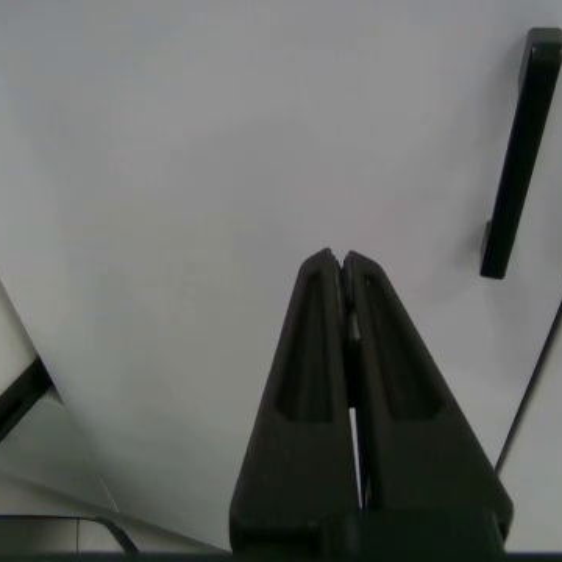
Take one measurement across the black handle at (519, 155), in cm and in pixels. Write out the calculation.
Actual size ≈ 9.3 cm
Opposite edges: (492, 276), (549, 28)
Apparent size = √((549 - 492)² + (276 - 28)²) = 254 px
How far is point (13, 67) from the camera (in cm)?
24.9
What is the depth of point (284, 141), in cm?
22.3
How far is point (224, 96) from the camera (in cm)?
21.9
